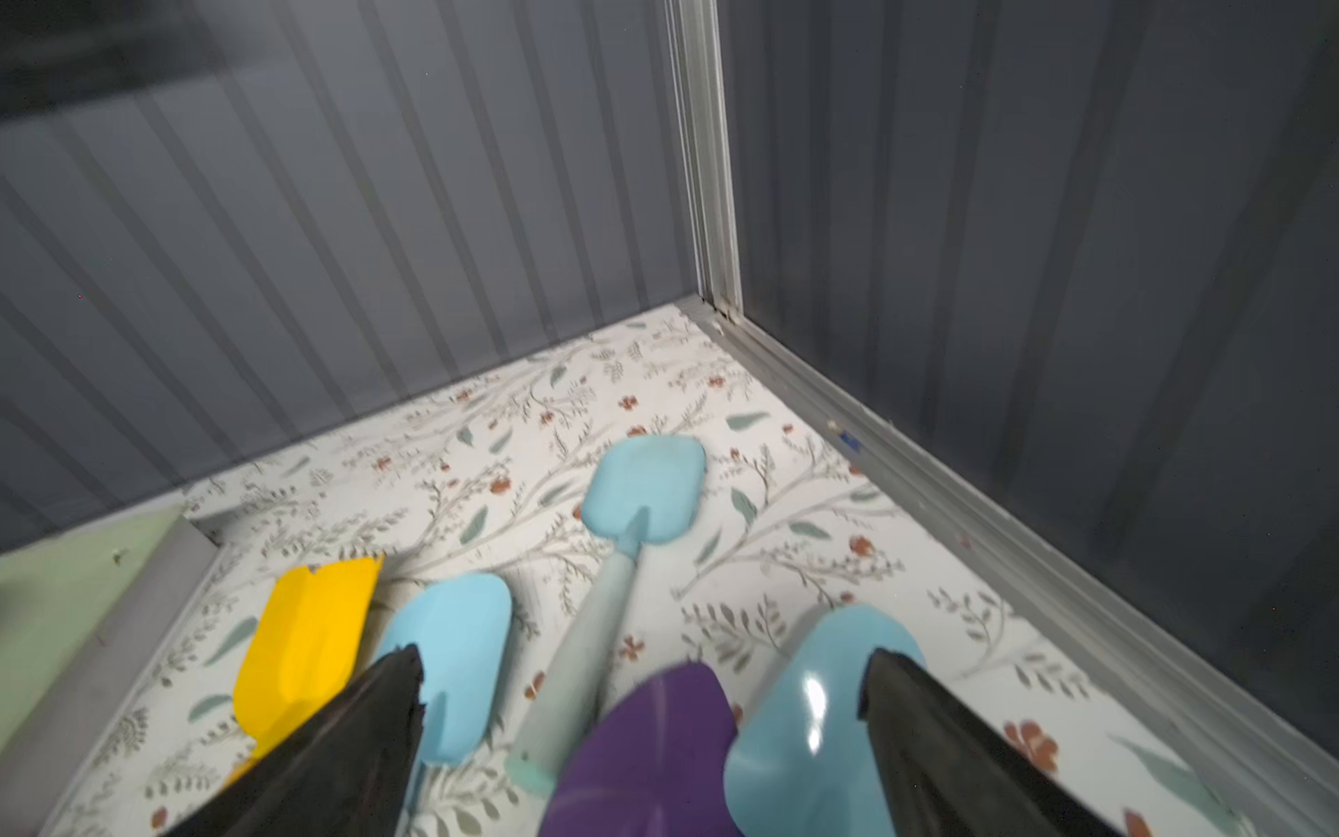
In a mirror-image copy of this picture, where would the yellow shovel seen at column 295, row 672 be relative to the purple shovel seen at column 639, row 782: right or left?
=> right
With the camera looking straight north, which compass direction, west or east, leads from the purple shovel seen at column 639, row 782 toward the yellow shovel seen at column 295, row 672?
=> west
